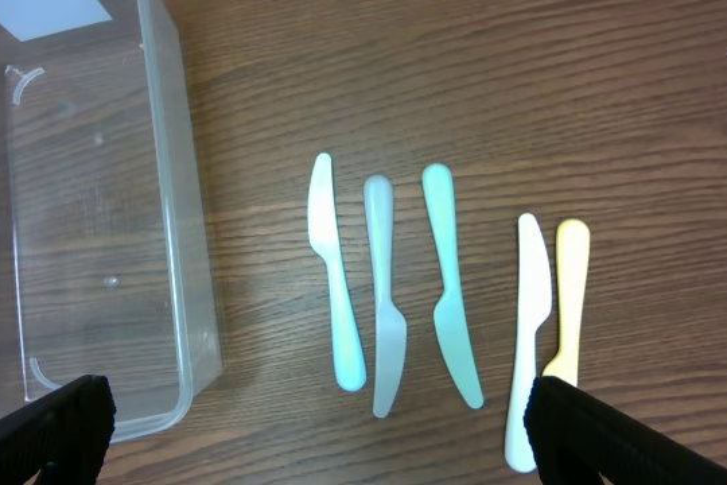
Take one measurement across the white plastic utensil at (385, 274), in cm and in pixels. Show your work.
True size ≈ 16.9 cm
Opposite edges: (381, 175), (391, 406)
Size in pixels = √((391 - 381)² + (406 - 175)²) = 231 px
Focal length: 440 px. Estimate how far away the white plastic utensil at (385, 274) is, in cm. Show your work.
Distance = focal length × true size / size in pixels = 440 × 16.9 / 231 = 32.2 cm
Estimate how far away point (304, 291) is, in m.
0.328
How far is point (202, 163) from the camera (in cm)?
35.2
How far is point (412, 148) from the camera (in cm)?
33.5
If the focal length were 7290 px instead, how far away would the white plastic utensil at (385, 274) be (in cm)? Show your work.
Distance = focal length × true size / size in pixels = 7290 × 16.9 / 231 = 533.3 cm
